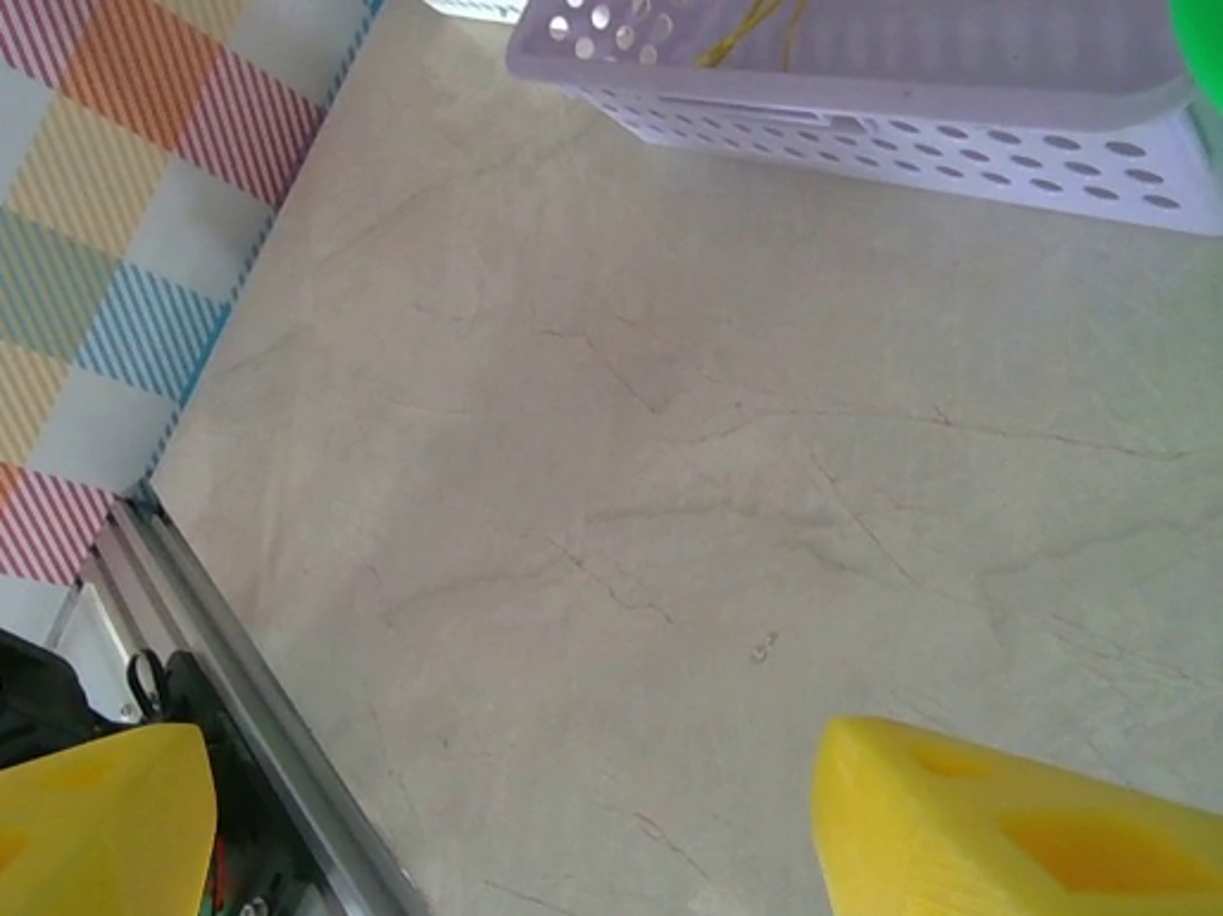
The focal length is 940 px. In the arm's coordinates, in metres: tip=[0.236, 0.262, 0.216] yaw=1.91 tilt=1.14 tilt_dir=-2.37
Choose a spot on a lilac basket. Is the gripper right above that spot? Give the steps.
Lilac basket: pixel (988, 46)
Going straight down, the gripper lands at: (1096, 862)
Gap right in the image ≈ 0.042 m (measured in the arm's xy plane; from this camera angle, the point appears left of the landing spot)
Gap up in the image ≈ 0.244 m
Image right, in the arm's axes = (cos(yaw), sin(yaw)) = (cos(1.91), sin(1.91)) = (-0.333, 0.943)
Image up, in the arm's axes = (-sin(yaw), cos(yaw)) = (-0.943, -0.333)
Move = gap right × image right + gap up × image up = 0.042 × (-0.333, 0.943) + 0.244 × (-0.943, -0.333) = (-0.244, -0.042) m
Goal = tip + move = (0.236, 0.262) + (-0.244, -0.042) = (-0.008, 0.220) m
Length of the move = √((-0.244)² + (-0.042)²) = 0.248 m
Lined up (within 0.02 m)? 0.248 ≥ 0.02, so no
